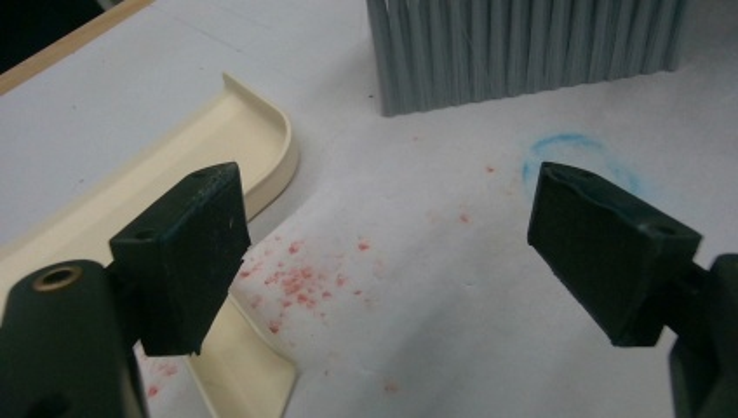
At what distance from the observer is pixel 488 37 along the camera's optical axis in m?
0.185

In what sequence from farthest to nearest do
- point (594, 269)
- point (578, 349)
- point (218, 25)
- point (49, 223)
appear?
1. point (218, 25)
2. point (49, 223)
3. point (578, 349)
4. point (594, 269)

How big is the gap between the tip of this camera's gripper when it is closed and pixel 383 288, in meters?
0.061

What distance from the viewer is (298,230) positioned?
0.180 metres

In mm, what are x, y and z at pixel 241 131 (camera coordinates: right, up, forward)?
(-76, 46, 223)

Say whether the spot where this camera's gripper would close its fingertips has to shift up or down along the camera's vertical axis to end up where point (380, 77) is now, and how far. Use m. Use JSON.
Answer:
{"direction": "up", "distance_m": 0.063}

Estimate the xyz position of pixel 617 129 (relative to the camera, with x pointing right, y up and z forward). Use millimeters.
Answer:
(115, 37, 174)

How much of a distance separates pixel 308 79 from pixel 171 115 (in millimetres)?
96

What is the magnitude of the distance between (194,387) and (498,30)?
0.679ft

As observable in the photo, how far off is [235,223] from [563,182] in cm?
8.1

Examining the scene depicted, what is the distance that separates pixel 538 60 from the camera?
0.187 meters

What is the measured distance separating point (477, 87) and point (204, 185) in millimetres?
154

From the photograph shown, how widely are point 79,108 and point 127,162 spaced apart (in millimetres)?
95

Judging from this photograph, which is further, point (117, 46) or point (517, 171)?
point (117, 46)

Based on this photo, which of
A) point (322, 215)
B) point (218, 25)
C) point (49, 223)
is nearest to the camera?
point (322, 215)

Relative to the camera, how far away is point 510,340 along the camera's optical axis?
0.445ft

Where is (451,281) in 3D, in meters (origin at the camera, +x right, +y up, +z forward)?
(0.033, -0.029, 0.152)

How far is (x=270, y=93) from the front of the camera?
0.241 metres

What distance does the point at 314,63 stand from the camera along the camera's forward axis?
249 mm

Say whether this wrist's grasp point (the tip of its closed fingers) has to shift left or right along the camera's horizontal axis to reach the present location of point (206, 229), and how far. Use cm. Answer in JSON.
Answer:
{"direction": "left", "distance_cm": 4.1}

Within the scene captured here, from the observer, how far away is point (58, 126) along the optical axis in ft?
0.888

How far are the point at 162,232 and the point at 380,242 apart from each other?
0.107 m

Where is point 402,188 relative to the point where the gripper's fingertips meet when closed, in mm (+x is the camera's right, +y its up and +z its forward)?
(11, 5, 73)

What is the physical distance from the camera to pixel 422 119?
0.203m

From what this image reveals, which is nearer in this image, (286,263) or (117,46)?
(286,263)

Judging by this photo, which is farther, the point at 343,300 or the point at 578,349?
the point at 343,300

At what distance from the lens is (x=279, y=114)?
0.197 meters
